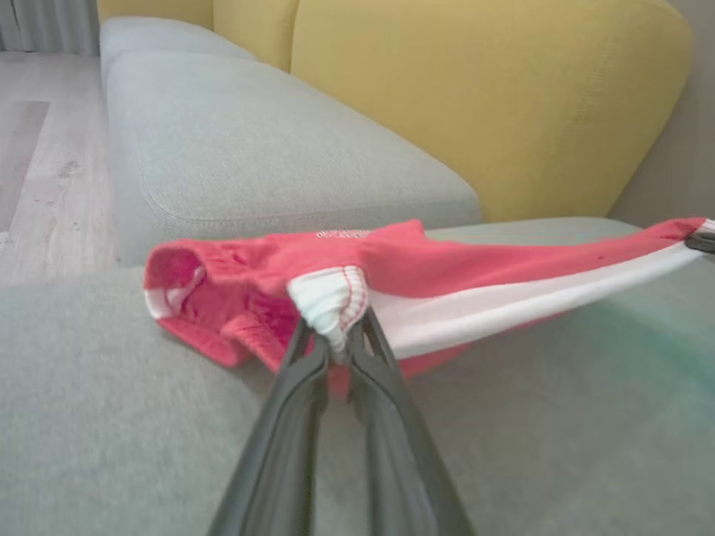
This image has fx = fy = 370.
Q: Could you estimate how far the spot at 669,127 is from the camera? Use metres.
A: roughly 0.710 metres
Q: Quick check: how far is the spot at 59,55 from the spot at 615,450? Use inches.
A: roughly 137.1 inches
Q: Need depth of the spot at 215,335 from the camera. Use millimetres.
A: roughly 198 millimetres
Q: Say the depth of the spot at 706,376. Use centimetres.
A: roughly 26.6 centimetres
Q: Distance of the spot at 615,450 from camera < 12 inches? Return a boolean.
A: true
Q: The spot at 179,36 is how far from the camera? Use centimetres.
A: roughly 144.8 centimetres
